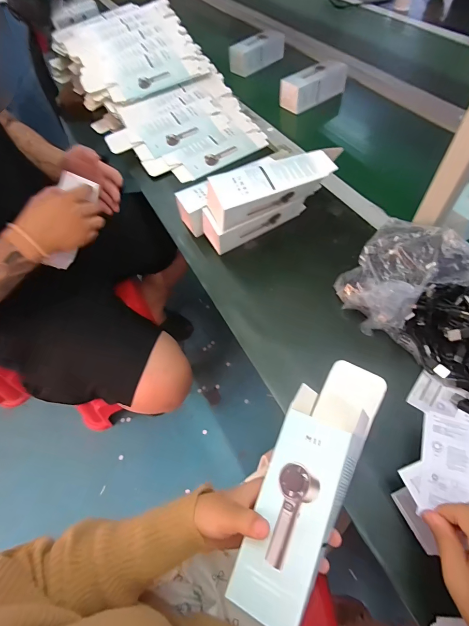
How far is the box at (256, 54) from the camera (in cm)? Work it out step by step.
Edge pixels: (229, 65), (285, 39)
Real size ≈ 17.8 cm
Size in the image = sqrt((285 - 229)^2 + (65 - 39)^2) = 62 px
Focal length ≈ 330 px
Distance = focal length * real size / size in the image = 330 * 17.8 / 62 = 94.7 cm
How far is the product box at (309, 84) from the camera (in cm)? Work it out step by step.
Edge pixels: (279, 101), (347, 70)
Real size ≈ 18.6 cm
Size in the image = sqrt((347 - 279)^2 + (101 - 70)^2) = 75 px
Distance = focal length * real size / size in the image = 330 * 18.6 / 75 = 81.8 cm
